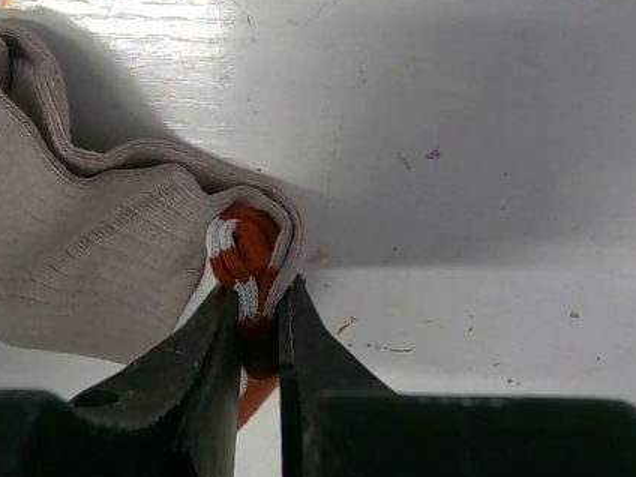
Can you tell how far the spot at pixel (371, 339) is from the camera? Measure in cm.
17.6 centimeters
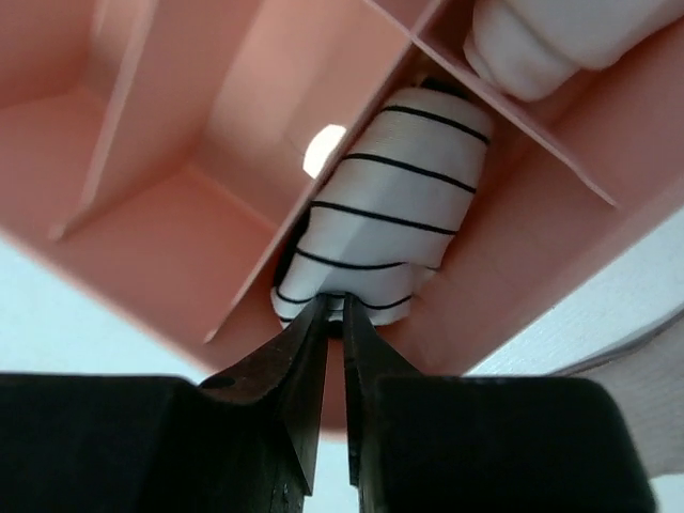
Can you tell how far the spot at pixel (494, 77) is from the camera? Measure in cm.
12.2 centimeters
